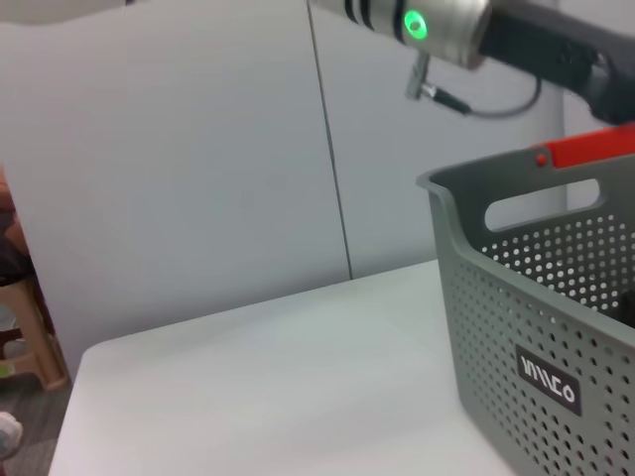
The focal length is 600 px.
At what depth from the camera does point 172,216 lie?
2.581ft

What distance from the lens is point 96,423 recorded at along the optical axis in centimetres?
58.1

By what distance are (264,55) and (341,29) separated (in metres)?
0.10

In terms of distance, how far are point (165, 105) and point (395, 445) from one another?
493mm

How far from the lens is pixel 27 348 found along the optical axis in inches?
89.57

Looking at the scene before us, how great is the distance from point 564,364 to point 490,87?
58.2 cm

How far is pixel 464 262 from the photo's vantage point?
15.35 inches

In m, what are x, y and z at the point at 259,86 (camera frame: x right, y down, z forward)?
(-0.080, -0.194, 0.761)

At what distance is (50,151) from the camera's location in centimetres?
73.6

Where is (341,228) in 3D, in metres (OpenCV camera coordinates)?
(0.026, -0.016, 0.838)

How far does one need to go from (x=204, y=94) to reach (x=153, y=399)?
371mm

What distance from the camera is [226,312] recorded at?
31.10 inches

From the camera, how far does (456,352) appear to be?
0.47 metres

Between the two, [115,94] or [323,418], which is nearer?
[323,418]

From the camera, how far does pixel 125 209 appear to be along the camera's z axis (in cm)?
77.3

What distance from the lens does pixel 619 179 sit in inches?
20.66

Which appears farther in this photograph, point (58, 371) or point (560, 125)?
point (58, 371)

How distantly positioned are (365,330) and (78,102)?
1.428 ft

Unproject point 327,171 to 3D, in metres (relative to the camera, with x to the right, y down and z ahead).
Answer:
(0.007, -0.094, 0.811)

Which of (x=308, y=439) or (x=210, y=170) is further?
(x=210, y=170)

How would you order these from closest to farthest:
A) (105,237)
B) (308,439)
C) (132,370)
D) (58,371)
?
(308,439) → (132,370) → (105,237) → (58,371)

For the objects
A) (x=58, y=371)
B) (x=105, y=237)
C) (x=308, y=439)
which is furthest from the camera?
(x=58, y=371)

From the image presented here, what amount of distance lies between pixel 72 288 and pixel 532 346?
62.8 cm
